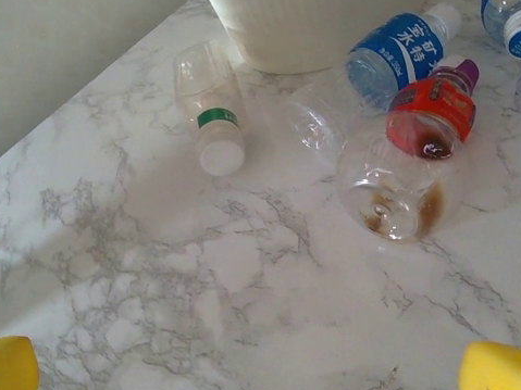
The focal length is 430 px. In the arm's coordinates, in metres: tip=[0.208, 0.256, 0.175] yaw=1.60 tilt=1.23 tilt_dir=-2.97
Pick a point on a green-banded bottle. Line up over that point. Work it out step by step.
Green-banded bottle: pixel (208, 108)
Where the gripper would land: below the image
Error right in the image ≈ -0.084 m
Error up in the image ≈ 0.290 m
Image right, in the arm's axes = (cos(yaw), sin(yaw)) = (cos(1.60), sin(1.60)) = (-0.029, 1.000)
Image up, in the arm's axes = (-sin(yaw), cos(yaw)) = (-1.000, -0.029)
Move = error right × image right + error up × image up = -0.084 × (-0.029, 1.000) + 0.290 × (-1.000, -0.029) = (-0.288, -0.092) m
Goal = tip + move = (0.208, 0.256) + (-0.288, -0.092) = (-0.080, 0.164) m
Length of the move = √((-0.288)² + (-0.092)²) = 0.302 m
Lined up before the move (within 0.02 m)? 0.302 ≥ 0.02, so no
